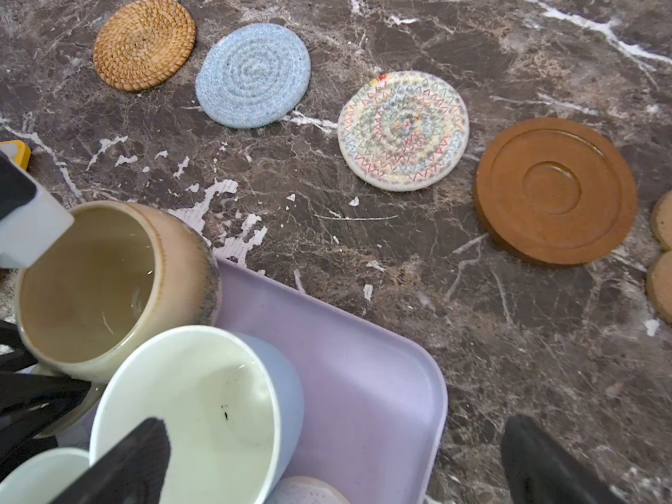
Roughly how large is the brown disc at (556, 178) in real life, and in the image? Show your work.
Actual span ≈ 10.9 cm
Edges: (548, 263), (563, 119)
Span in the image = sqrt((563 - 548)^2 + (263 - 119)^2) = 145 px
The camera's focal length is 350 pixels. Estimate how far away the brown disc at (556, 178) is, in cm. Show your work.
Distance from the camera = focal length * actual span / span in the image = 350 * 10.9 / 145 = 26.3 cm
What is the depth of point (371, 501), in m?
0.218
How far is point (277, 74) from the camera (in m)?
0.316
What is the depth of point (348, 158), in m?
0.284
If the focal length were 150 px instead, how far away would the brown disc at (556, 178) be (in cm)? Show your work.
Distance from the camera = focal length * actual span / span in the image = 150 * 10.9 / 145 = 11.3 cm
